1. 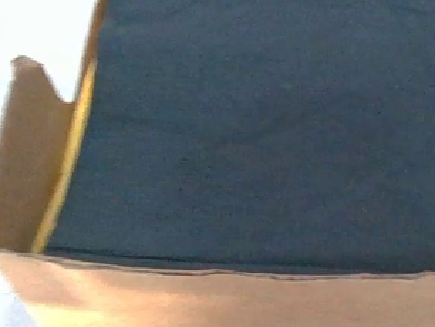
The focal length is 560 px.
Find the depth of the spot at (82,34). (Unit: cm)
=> 23.1 cm
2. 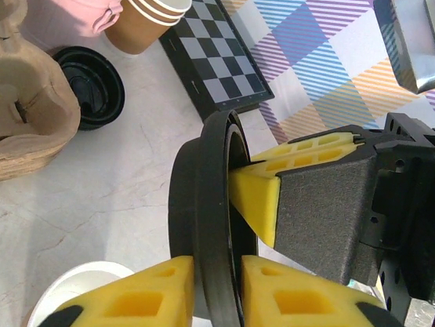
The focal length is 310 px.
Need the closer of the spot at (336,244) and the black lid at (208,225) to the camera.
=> the black lid at (208,225)
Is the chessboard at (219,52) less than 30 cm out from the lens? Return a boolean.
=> false
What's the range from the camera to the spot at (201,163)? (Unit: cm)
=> 10.0 cm
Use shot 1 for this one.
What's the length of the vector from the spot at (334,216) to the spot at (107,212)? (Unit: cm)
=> 5.2 cm
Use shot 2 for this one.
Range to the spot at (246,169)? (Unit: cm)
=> 14.7 cm
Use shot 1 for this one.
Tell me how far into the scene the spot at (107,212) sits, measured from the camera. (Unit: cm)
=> 13.1 cm
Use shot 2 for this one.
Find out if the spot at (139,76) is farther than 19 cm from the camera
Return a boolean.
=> true
